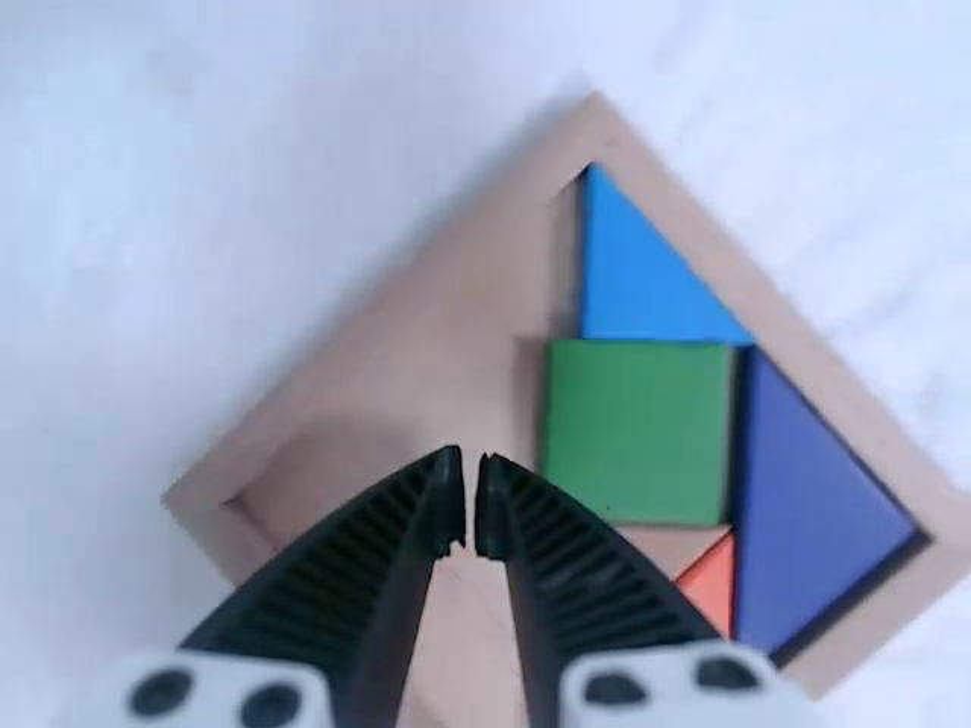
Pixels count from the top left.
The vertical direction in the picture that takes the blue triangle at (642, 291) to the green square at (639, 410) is down.
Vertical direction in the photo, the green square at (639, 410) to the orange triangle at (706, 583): down.
